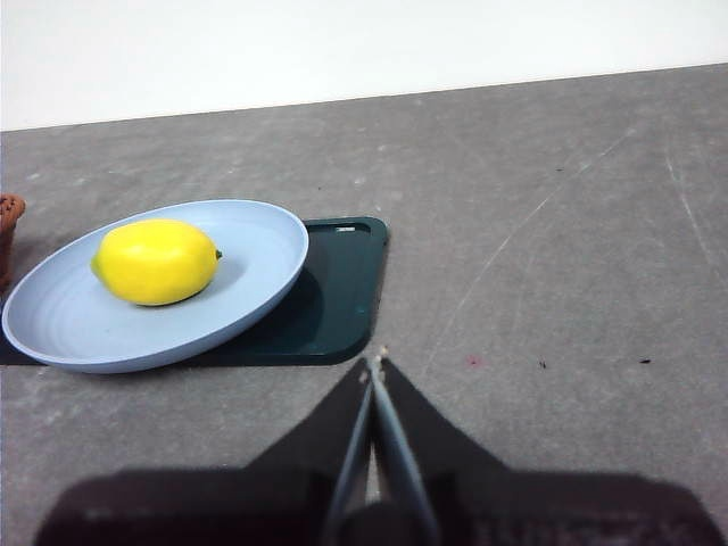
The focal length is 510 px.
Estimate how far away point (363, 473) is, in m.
0.109
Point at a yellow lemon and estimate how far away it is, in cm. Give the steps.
Pixel: (154, 263)
Edges: (155, 217), (155, 305)
Size in the image = 305 - 217 = 88 px
Physical size ≈ 5.8 cm
Distance = focal length · physical size / size in the image = 510 · 5.8 / 88 = 33.6 cm
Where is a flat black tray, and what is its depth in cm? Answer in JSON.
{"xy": [331, 302], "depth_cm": 34.2}
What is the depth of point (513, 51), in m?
0.683
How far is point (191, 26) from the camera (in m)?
0.697
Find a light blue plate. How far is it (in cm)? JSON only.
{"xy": [68, 323], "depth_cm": 34.2}
